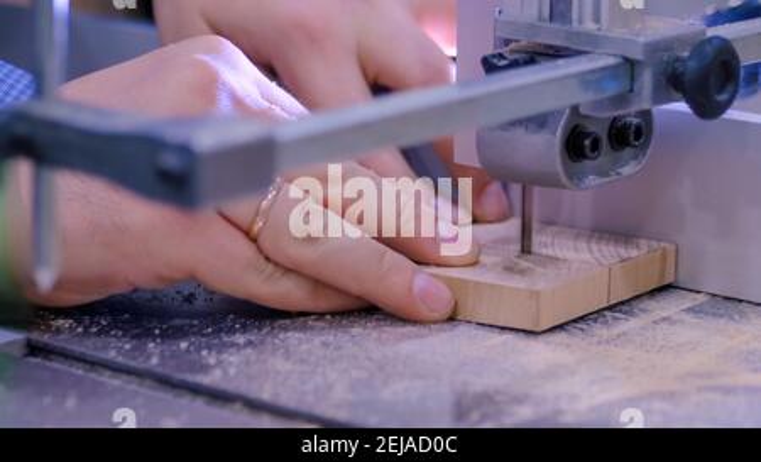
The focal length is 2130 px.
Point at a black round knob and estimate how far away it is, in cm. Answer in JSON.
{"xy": [709, 77], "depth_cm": 77.7}
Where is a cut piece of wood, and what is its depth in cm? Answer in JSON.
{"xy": [553, 275], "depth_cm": 82.0}
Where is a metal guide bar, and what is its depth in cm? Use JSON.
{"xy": [452, 109], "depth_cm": 66.2}
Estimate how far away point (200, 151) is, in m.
0.595
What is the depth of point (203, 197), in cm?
59.8
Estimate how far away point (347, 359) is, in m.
0.768
